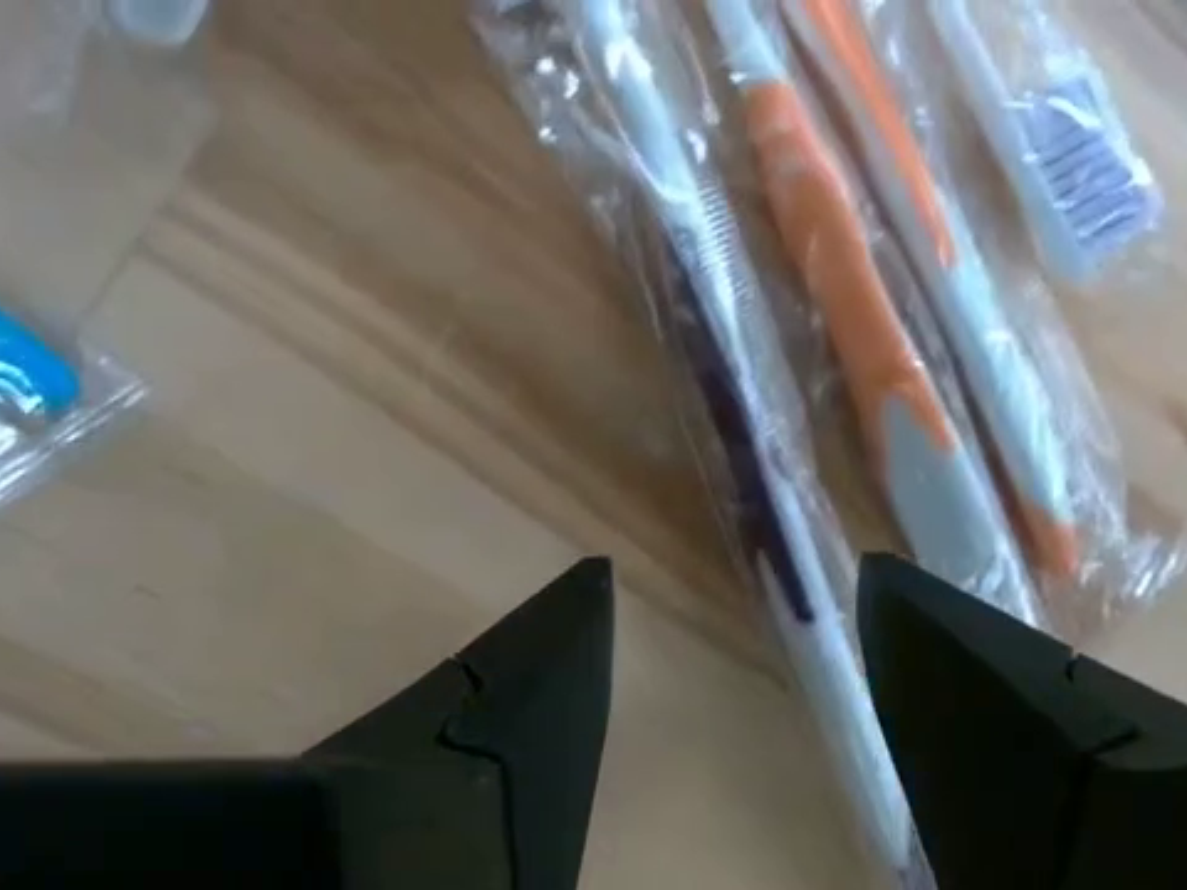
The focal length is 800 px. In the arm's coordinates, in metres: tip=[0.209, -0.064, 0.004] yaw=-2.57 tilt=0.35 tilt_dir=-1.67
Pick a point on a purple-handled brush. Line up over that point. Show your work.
Purple-handled brush: at (738, 441)
Spot straight below the gripper: (708, 546)
Offset right in the picture ≈ 0.003 m
Offset up in the picture ≈ 0.017 m
Picture right, in the arm's axes = (cos(yaw), sin(yaw)) = (cos(-2.57), sin(-2.57)) = (-0.841, -0.541)
Picture up, in the arm's axes = (-sin(yaw), cos(yaw)) = (0.541, -0.841)
Move = offset right × picture right + offset up × picture up = 0.003 × (-0.841, -0.541) + 0.017 × (0.541, -0.841) = (0.007, -0.016) m
New position = tip + move = (0.209, -0.064) + (0.007, -0.016) = (0.216, -0.080) m
Distance to move = √(0.007² + (-0.016)²) = 0.017 m
Lined up already (within 0.02 m)? 0.017 < 0.02, so yes
